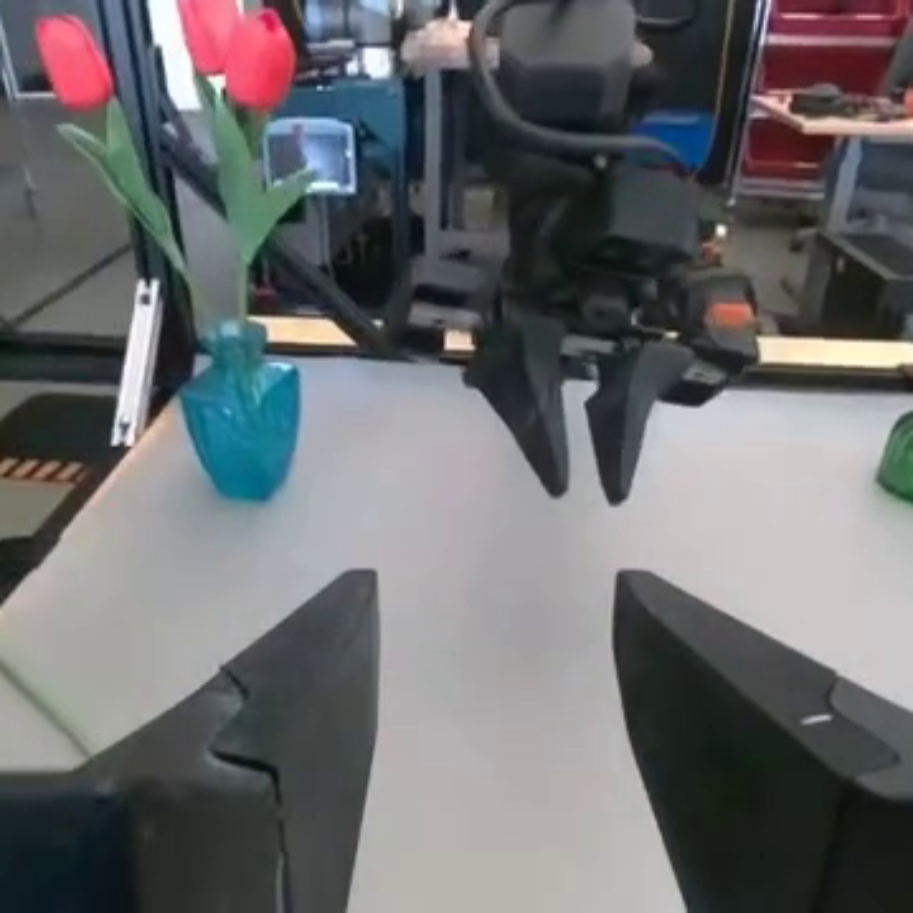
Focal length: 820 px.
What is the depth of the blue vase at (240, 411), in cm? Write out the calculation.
Physical span ≈ 13.2 cm
Endpoints: (240, 320), (240, 498)
Span in pixels = 498 − 320 = 178 px
Distance from the camera = focal length × physical span ÷ span in pixels = 820 × 13.2 ÷ 178 = 60.8 cm
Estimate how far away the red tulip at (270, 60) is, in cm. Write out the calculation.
Physical span ≈ 3.4 cm
Endpoints: (229, 60), (295, 60)
Span in pixels = 295 − 229 = 66 px
Distance from the camera = focal length × physical span ÷ span in pixels = 820 × 3.4 ÷ 66 = 42.2 cm
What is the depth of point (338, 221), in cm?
293.7
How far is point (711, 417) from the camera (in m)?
0.731
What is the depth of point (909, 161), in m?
3.424
